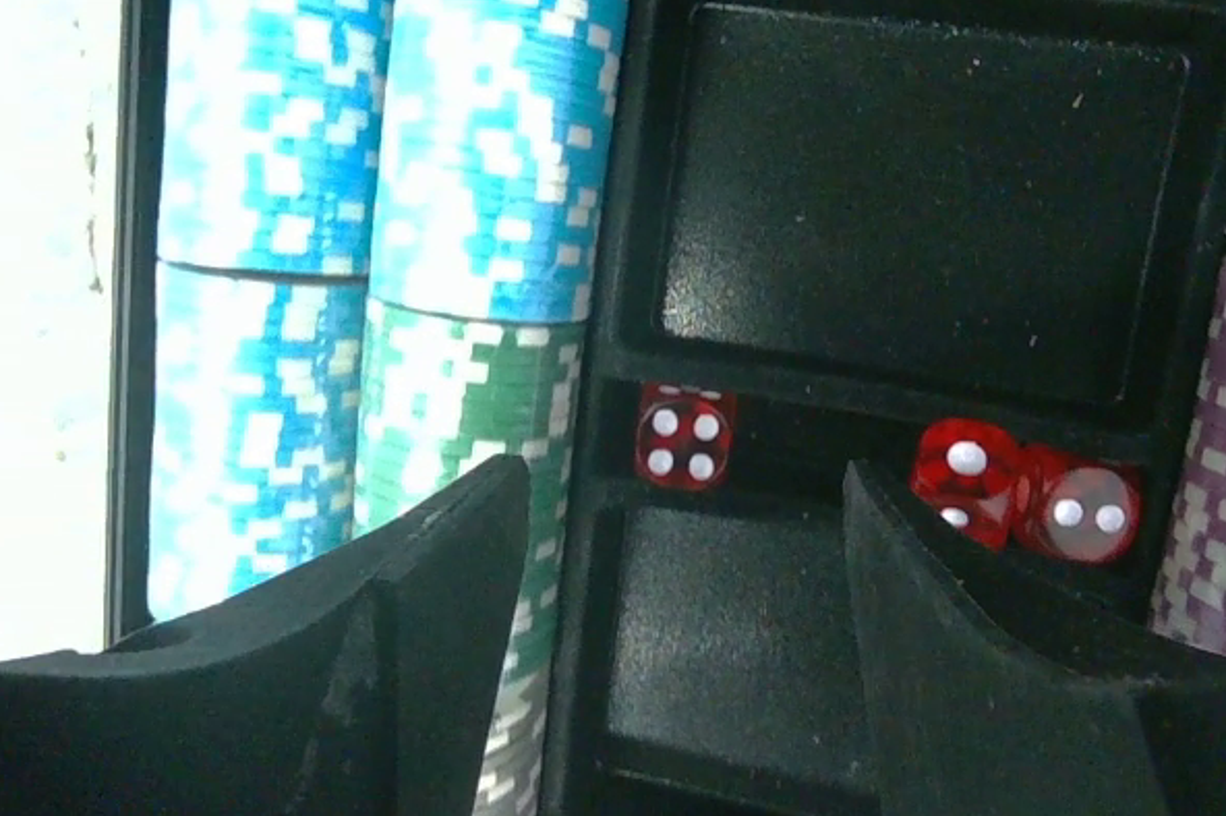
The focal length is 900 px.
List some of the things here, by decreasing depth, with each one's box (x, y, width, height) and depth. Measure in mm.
- red die: [634, 383, 101, 108]; 165 mm
- red die: [909, 418, 112, 131]; 155 mm
- red die: [1017, 445, 124, 118]; 153 mm

